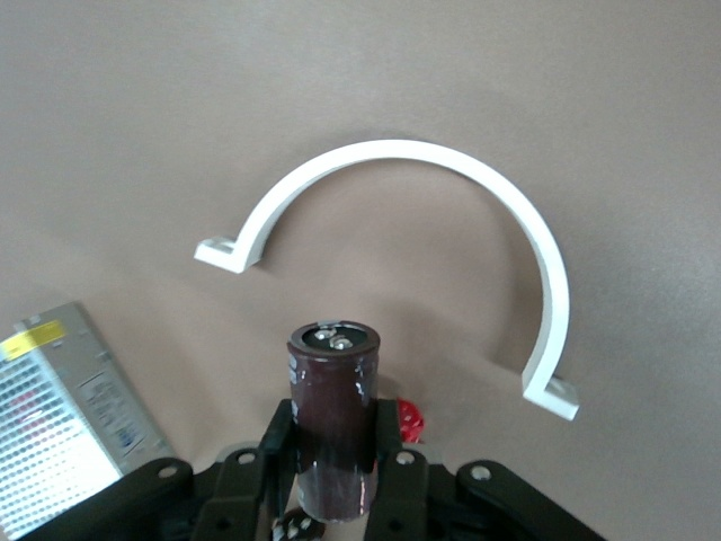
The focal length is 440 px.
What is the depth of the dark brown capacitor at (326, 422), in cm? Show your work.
Real size ≈ 2.7 cm
Opposite edges: (294, 422), (375, 422)
Apparent size = 375 - 294 = 81 px
Depth = focal length × real size / apparent size = 440 × 2.7 / 81 = 14.7 cm
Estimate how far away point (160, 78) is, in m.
0.223
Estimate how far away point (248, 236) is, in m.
0.211
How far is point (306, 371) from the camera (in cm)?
13.5
